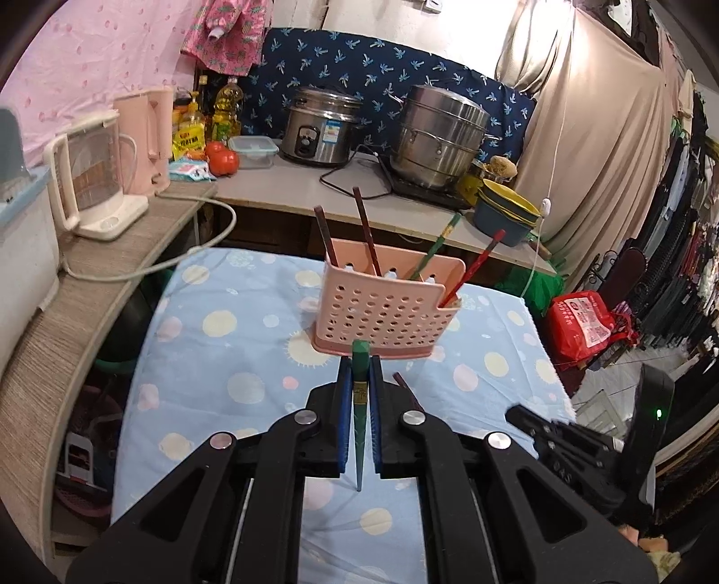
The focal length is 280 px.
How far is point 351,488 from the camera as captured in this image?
24.4 centimetres

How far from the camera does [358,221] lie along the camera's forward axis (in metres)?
0.639

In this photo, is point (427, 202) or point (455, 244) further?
point (427, 202)

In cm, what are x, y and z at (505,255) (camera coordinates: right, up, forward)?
(42.9, 10.6, 73.3)

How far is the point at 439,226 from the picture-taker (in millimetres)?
732

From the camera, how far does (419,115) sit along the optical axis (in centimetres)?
68.1

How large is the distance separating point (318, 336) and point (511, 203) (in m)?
0.672

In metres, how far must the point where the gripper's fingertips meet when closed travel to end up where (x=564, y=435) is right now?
0.221

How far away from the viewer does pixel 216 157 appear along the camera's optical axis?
614 millimetres

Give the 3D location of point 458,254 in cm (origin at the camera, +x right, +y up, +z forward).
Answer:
(32.3, 12.2, 86.5)

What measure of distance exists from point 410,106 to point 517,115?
1.926 feet

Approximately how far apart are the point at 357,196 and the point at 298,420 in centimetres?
26.3

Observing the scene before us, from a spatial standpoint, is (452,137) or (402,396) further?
(452,137)

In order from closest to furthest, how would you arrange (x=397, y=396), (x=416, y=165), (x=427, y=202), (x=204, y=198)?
(x=397, y=396) → (x=204, y=198) → (x=416, y=165) → (x=427, y=202)

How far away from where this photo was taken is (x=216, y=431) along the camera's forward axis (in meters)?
0.252

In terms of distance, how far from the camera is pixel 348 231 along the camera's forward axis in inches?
29.52

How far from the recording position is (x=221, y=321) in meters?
0.367

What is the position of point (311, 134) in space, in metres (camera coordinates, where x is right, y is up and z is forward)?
(-0.148, 0.483, 0.744)

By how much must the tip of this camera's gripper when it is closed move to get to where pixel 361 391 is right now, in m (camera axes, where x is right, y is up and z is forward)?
(0.001, -0.009, -0.013)

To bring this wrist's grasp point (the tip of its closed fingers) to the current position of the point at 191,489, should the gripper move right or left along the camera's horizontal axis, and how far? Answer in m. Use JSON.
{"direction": "left", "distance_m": 0.043}

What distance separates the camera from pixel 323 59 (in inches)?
30.62

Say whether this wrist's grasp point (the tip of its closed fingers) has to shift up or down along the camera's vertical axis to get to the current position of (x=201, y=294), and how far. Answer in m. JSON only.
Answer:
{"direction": "up", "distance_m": 0.030}

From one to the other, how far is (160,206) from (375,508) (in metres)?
0.624

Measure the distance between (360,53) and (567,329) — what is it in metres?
1.331

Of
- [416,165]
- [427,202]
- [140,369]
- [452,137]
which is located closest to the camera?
[140,369]

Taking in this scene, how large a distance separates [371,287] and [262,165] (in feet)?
2.110

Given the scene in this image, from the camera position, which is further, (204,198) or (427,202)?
(427,202)
